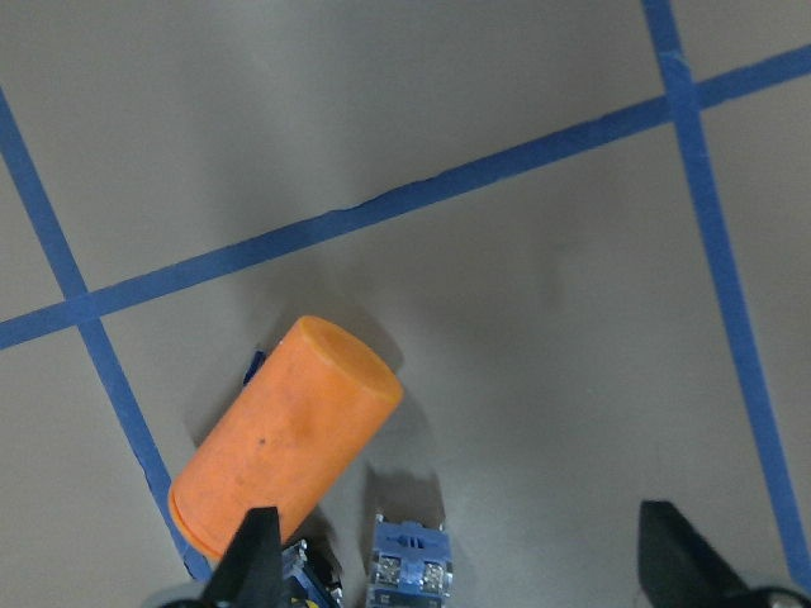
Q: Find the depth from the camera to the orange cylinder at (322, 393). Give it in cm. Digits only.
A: 17.8
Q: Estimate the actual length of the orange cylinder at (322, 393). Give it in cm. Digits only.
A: 8.5
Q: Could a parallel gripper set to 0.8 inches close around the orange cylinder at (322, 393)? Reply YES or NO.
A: NO
